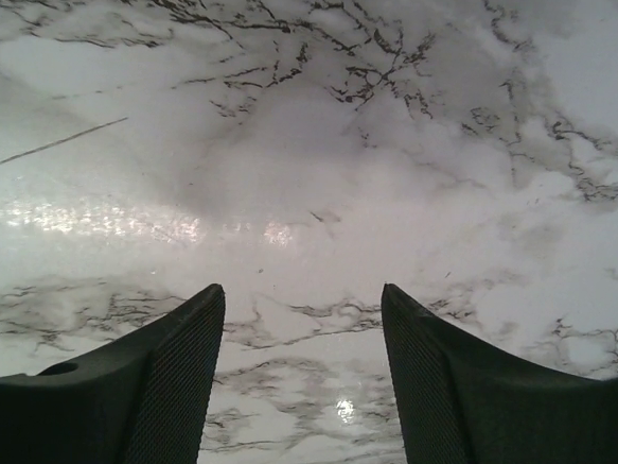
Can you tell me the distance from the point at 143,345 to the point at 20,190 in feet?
0.30

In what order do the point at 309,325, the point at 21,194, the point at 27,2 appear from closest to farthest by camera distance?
the point at 27,2
the point at 21,194
the point at 309,325

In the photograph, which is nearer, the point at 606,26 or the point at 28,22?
the point at 28,22

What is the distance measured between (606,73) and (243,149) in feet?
0.47

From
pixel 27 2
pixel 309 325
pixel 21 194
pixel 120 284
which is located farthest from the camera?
pixel 309 325

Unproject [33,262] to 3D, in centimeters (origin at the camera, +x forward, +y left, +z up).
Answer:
(15.7, 10.5, -1.2)

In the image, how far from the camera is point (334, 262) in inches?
7.31

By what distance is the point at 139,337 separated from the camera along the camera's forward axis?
0.303 ft

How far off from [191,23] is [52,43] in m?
0.04

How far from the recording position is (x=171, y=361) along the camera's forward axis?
0.09m

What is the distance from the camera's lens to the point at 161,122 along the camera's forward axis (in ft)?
0.46

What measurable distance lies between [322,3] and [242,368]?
0.550 feet

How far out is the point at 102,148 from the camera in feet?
0.46

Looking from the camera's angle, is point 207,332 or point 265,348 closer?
point 207,332

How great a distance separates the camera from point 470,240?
195 mm

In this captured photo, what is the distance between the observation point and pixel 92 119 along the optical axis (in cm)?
13.4

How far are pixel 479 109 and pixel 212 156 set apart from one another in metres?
0.10

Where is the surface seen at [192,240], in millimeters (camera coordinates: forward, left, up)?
(165, 46, -3)

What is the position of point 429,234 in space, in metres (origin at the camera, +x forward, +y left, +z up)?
(0.188, -0.055, -0.001)

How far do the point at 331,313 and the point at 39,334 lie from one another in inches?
5.08

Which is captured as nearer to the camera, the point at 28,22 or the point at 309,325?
the point at 28,22

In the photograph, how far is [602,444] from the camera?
41 millimetres

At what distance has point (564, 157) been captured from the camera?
0.589 ft
